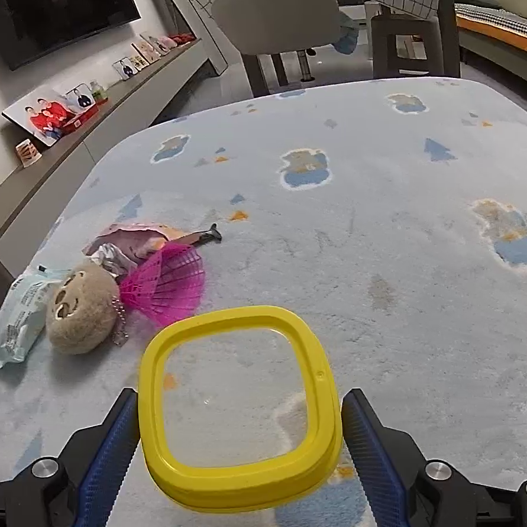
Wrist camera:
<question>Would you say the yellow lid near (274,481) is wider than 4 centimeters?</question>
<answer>Yes</answer>
